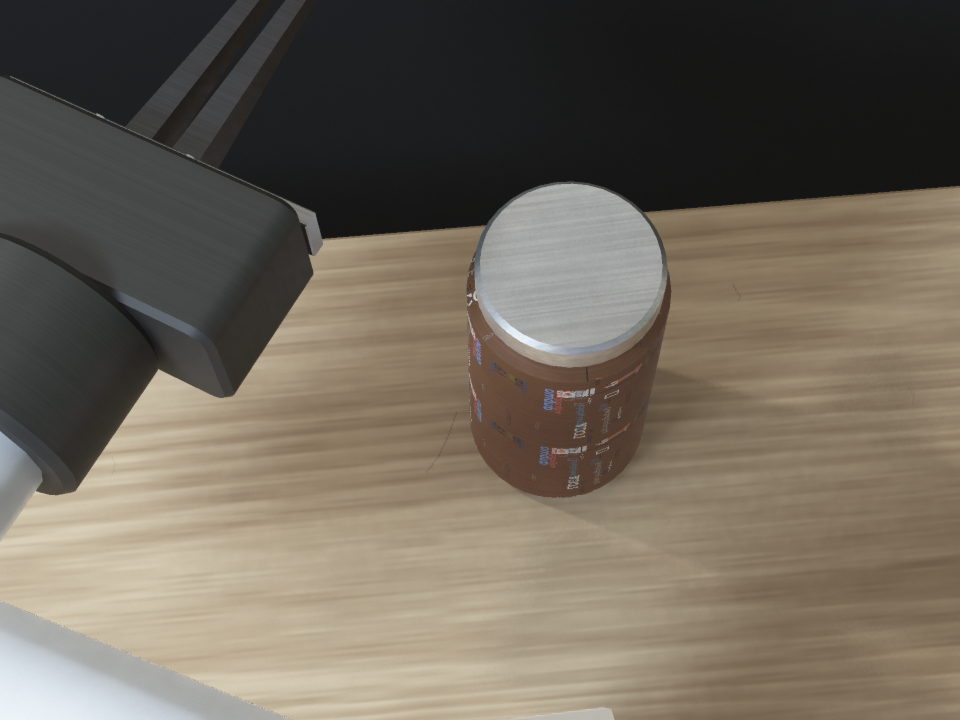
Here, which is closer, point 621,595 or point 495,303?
point 495,303

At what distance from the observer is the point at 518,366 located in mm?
647

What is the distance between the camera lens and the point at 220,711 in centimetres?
33.8

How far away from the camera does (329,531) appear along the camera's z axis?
2.504ft

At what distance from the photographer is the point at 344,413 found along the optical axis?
30.87 inches

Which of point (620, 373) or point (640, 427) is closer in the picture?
point (620, 373)

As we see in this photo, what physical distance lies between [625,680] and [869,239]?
0.232 metres

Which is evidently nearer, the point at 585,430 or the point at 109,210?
the point at 109,210

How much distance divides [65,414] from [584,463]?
0.851 ft

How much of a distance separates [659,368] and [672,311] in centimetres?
2.8

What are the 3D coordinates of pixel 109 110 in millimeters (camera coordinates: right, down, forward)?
(-201, -136, 984)

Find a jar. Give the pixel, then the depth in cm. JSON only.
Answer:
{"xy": [564, 336], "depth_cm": 63.1}

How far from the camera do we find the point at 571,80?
998 mm

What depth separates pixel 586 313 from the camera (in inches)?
24.97

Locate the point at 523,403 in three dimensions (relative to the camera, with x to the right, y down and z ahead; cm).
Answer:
(1.6, 1.6, 67.4)

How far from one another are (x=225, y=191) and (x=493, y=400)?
0.584 feet

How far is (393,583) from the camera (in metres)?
0.754

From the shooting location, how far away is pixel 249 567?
29.80 inches
